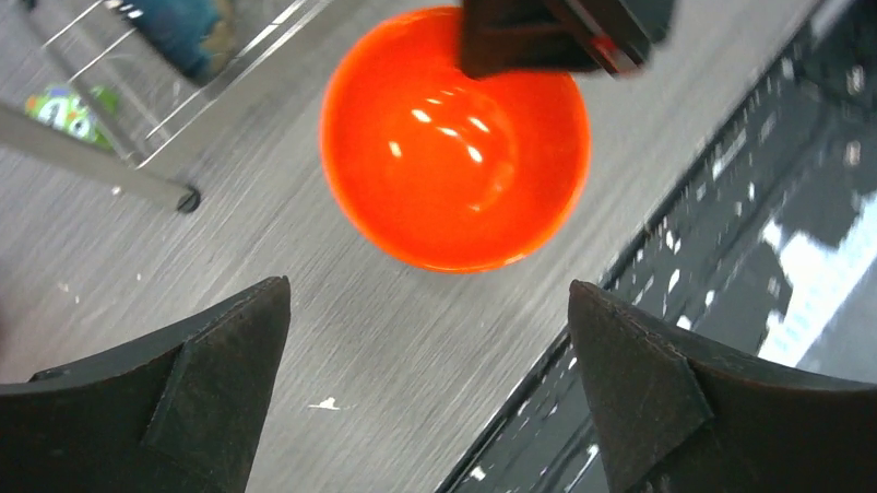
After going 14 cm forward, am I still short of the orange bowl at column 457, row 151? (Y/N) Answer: N.
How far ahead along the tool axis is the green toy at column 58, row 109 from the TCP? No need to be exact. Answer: 25 cm.
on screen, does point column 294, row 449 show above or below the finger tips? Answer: Below.
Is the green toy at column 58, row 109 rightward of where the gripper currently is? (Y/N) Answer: N.
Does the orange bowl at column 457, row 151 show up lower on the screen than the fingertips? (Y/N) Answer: N.
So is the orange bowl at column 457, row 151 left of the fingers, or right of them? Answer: Right.
